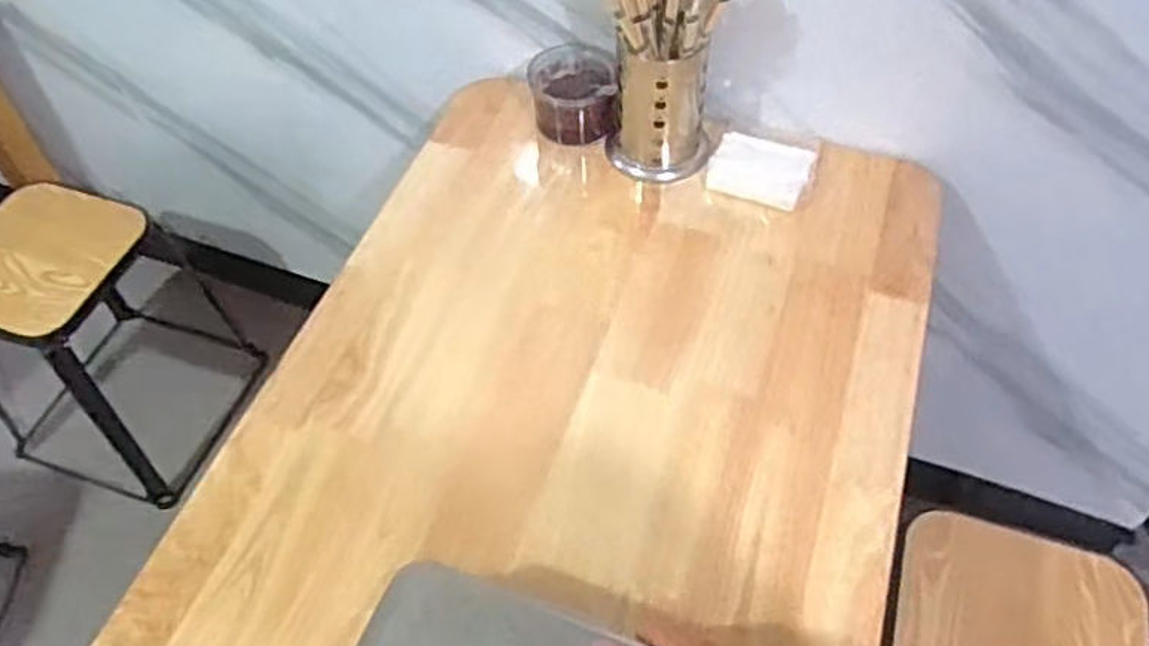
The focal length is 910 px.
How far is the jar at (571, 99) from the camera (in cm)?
112.7
